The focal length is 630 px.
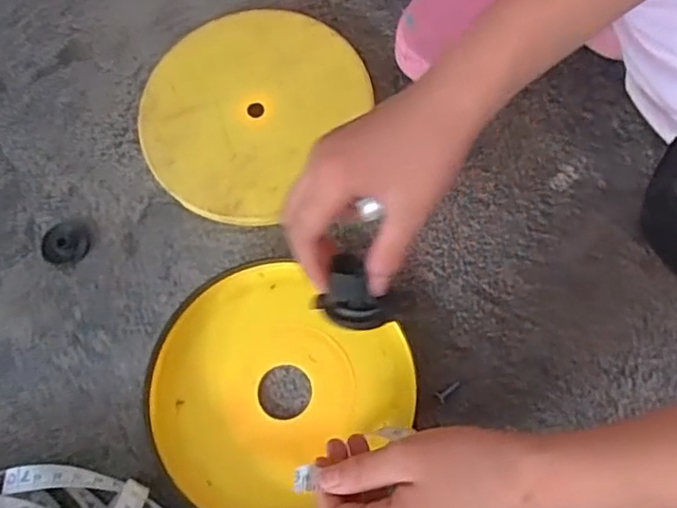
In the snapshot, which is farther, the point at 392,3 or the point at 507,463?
the point at 392,3

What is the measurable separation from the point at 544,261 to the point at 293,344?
6.27 inches

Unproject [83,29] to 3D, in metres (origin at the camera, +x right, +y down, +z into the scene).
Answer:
(-0.176, -0.156, 0.445)

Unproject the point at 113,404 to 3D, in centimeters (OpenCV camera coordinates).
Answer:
(-12.9, 8.7, 36.9)

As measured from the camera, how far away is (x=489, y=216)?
1.269 feet

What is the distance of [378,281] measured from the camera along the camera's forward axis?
30.2cm

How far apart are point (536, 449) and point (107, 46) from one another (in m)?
0.38

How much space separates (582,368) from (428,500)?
5.66 inches

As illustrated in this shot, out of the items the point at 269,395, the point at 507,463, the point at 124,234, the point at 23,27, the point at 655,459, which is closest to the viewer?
the point at 655,459

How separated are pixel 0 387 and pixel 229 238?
0.516 ft

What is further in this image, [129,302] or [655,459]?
[129,302]

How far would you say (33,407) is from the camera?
1.224 feet

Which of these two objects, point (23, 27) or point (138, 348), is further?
point (23, 27)

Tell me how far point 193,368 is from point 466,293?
0.17 meters

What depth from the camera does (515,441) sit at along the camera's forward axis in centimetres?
26.5

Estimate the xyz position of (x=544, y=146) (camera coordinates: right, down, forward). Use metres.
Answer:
(0.132, -0.068, 0.395)

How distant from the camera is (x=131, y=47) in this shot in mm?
440

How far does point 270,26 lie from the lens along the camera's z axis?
421 millimetres

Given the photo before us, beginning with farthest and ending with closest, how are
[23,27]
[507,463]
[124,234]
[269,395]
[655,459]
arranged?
1. [23,27]
2. [124,234]
3. [269,395]
4. [507,463]
5. [655,459]

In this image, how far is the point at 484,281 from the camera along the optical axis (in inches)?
14.77

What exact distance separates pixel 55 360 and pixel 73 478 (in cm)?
7.8

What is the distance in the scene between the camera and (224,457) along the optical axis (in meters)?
0.35

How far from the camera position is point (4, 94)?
0.43 metres
